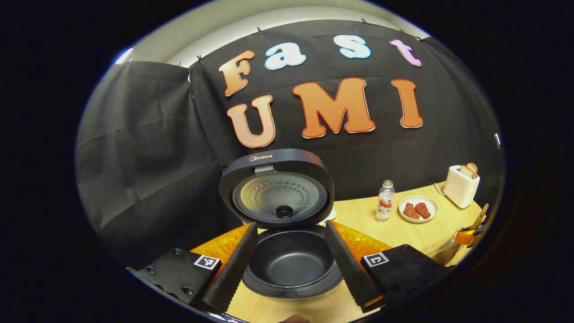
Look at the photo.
Of point [329, 235] and point [192, 201], which has the smaller depth?

Point [329, 235].

How far back from the lens is point [169, 217]?

49.1 centimetres.

Identify whichever of point [235, 93] and point [336, 236] lies farther from the camera.

Point [235, 93].

